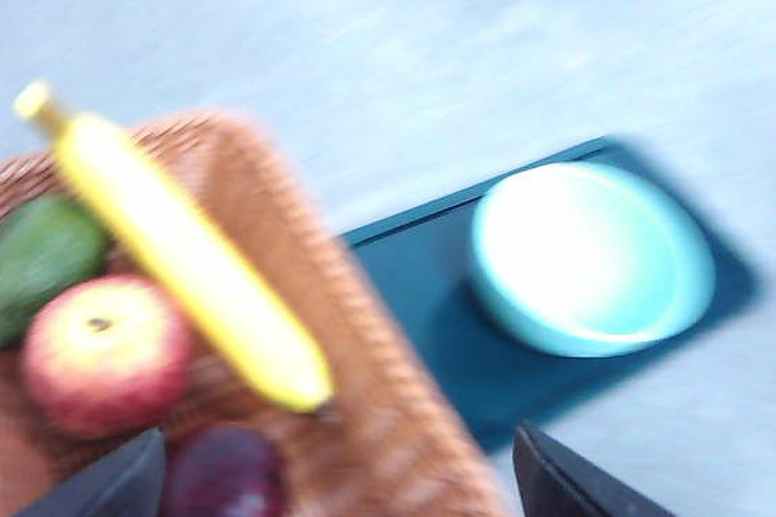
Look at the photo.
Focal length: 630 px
Image-frame direction for moving the red-yellow apple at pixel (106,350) into line with the gripper: left or right?
1: right 2: left
1: right
Should the robot move its gripper left or right to line up with the green fruit at pixel (47,246)?
1: right 2: left
2: left
Is the end effector positioned to the left of the plum?
1: No 2: Yes
1: No
From the camera's view, does the green fruit at pixel (47,246) sit to the right or to the left of the teal bowl at pixel (591,267)?
1: left 2: right
1: left
In comparison to the teal bowl at pixel (591,267), how is the red-yellow apple placed relative to the camera: farther or closer?
1: farther 2: closer
2: closer
If the gripper picked up the teal bowl at pixel (591,267), would it bring it closer to the camera or farther from the camera to place it at the plum?
1: closer 2: farther
1: closer
To reach the red-yellow apple in this image, which way should the teal bowl at pixel (591,267) go vertically?
1: down 2: up
1: down
Which vertical direction in the image is the teal bowl at pixel (591,267) from the plum? Choose up or down.
1: up 2: down
1: up
